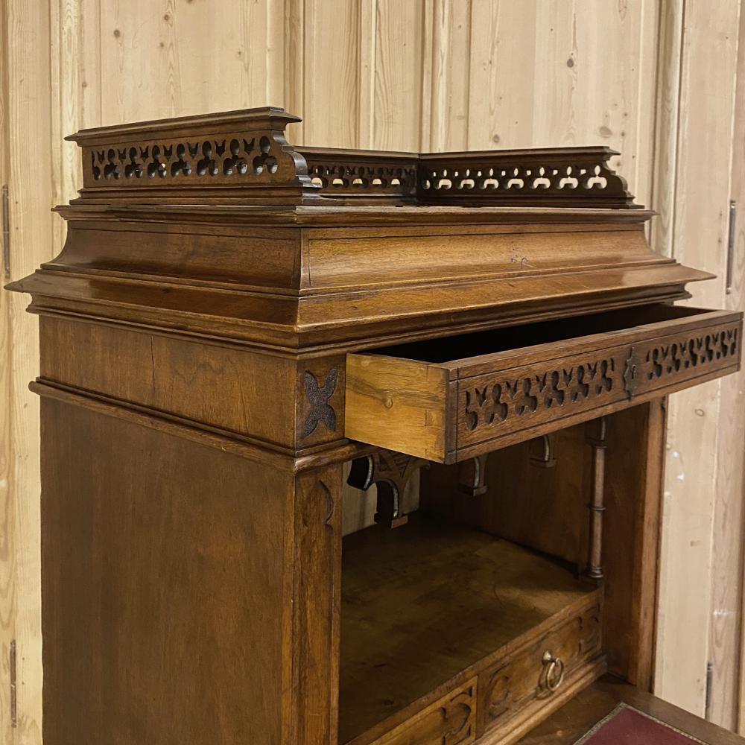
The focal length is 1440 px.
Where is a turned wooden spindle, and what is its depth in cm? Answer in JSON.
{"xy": [597, 497], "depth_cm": 228.2}
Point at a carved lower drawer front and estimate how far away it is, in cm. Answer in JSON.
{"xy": [538, 670], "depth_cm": 222.2}
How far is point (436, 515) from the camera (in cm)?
257.9
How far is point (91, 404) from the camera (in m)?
1.88
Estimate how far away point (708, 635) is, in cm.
302.0
